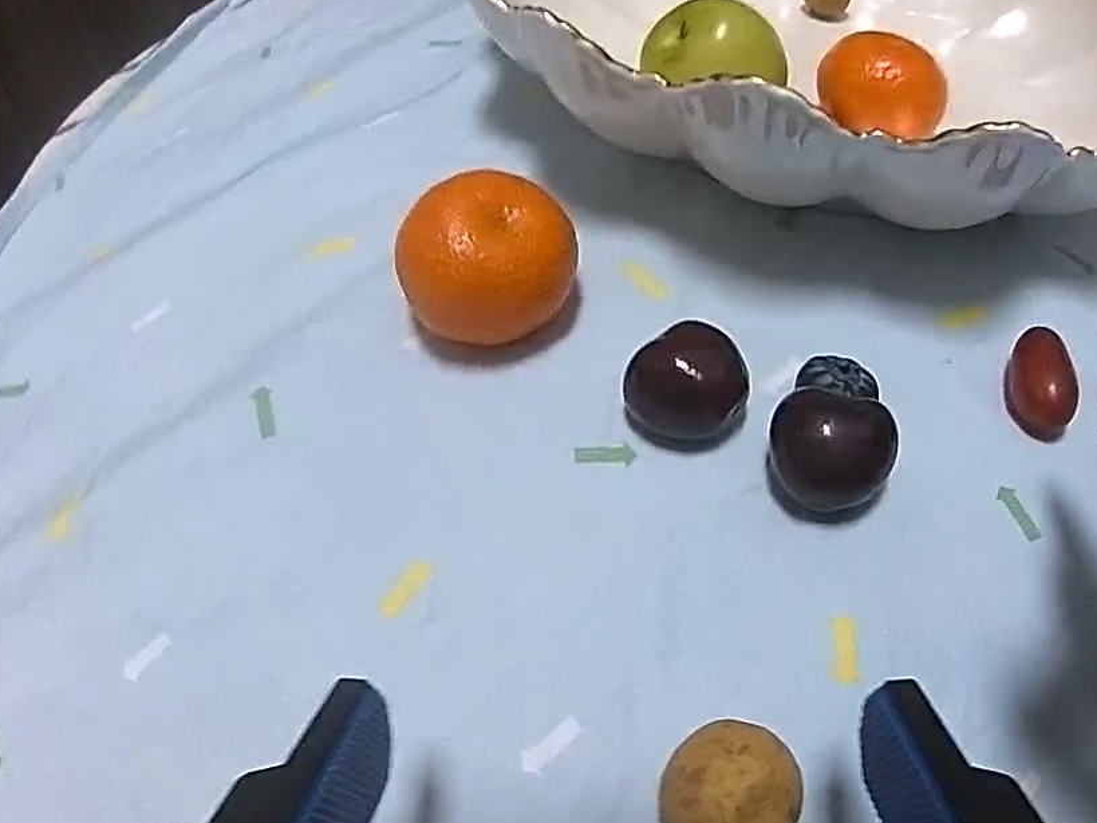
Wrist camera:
I'd like the distance from the camera to the orange @ column 488, row 254.
19.3 cm

How wide do my fingers need to spread to hold the orange @ column 488, row 254?
4.6 cm

How far is the white bowl @ column 1032, row 30 from me, looking through this camera?
29.7 cm

